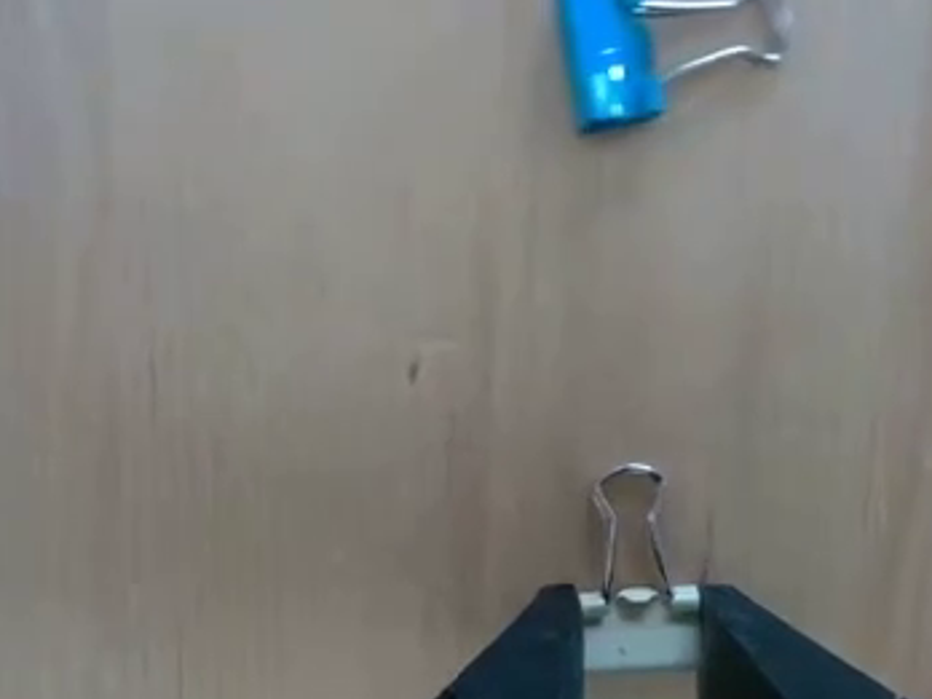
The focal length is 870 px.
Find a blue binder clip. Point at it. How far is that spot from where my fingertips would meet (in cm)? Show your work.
Where the fingertips would meet: at (632, 626), depth ≈ 11.0 cm
Blue binder clip: at (617, 87), depth ≈ 8.5 cm
Ahead = object depth − fingertip depth = 8.5 − 11.0 = -2.5 cm
Right of the fingertips ≈ -0.4 cm
Down from the fingertips ≈ -5.7 cm
Distance = √(ahead² + right² + down²) = √((-2.5)² + (-0.4)² + (-5.7)²) = 6.2 cm
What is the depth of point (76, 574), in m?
0.10
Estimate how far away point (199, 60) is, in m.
0.09
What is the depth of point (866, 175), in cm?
8.7
